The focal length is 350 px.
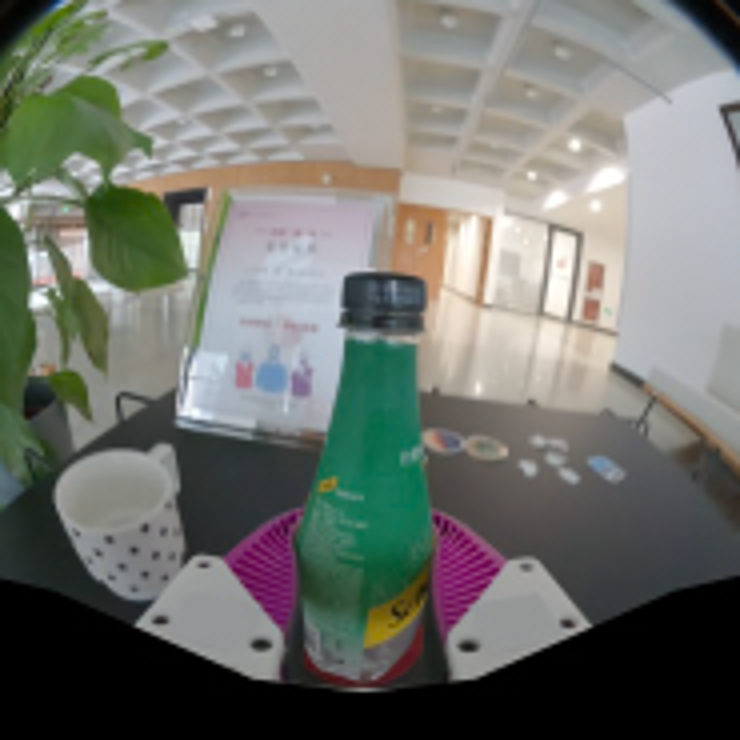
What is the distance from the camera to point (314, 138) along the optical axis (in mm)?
5527

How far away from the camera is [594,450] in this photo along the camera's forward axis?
18.68 inches

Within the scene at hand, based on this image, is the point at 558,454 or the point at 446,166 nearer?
the point at 558,454

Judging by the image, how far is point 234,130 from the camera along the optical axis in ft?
15.333

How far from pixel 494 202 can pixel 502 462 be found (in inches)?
307.98

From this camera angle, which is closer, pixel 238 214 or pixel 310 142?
pixel 238 214

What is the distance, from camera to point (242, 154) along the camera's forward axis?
618.0 centimetres

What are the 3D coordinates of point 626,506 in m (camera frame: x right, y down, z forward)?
(0.328, 0.172, 0.328)

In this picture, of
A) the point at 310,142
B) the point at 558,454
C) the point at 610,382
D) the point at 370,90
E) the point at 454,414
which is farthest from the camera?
the point at 310,142

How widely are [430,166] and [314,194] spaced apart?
7.206 m

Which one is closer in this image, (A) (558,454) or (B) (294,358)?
(B) (294,358)

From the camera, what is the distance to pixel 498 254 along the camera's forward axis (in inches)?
273.34

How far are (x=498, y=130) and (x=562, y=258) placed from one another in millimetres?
3602

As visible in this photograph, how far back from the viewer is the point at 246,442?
0.407 m

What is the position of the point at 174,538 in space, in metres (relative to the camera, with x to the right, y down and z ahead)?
(-0.126, 0.108, 0.180)

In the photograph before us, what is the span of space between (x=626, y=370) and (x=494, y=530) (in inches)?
137.81

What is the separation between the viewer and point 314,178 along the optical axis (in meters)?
6.839

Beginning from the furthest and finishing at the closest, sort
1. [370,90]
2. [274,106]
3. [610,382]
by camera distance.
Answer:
[274,106]
[370,90]
[610,382]

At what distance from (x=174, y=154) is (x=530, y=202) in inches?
310.10

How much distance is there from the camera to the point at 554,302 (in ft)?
23.096

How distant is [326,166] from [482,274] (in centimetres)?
418.3

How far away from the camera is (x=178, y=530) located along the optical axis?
18.9 cm

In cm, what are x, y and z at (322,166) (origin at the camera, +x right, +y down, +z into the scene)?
(-104.3, -452.5, 676.3)
